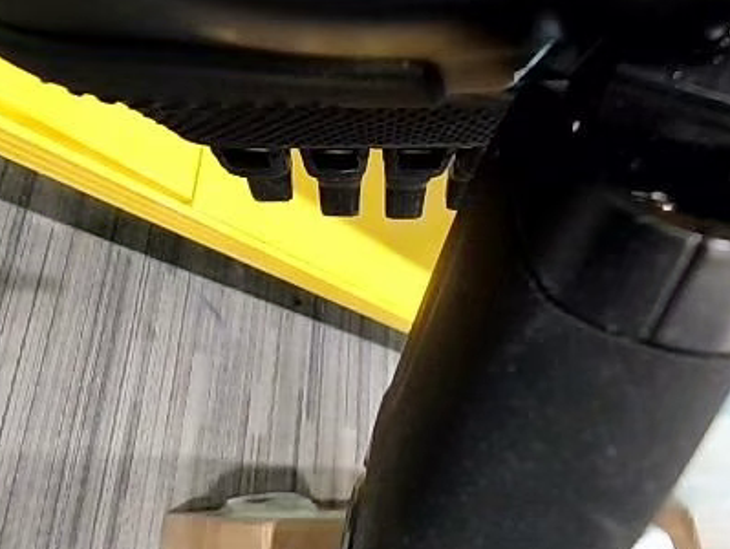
Could you figure out which of the surface at [282, 167] and the surface at [328, 326] is farther away? Reply in plain English. -> The surface at [328, 326].
Depth estimate for the surface at [505, 85], please. (in m) Roughly is fine. Reply in plain English. -> Its depth is about 0.06 m.
So which is further, the surface at [218, 419] or the surface at [357, 134]? Reply in plain English. -> The surface at [218, 419] is farther.
Depth order question: does the surface at [39, 412] come after the surface at [582, 487] going away from the camera? True or false? -> True
The surface at [582, 487] and the surface at [218, 419]: distance? (in m) Roughly is fine. Reply in plain English. -> roughly 0.75 m
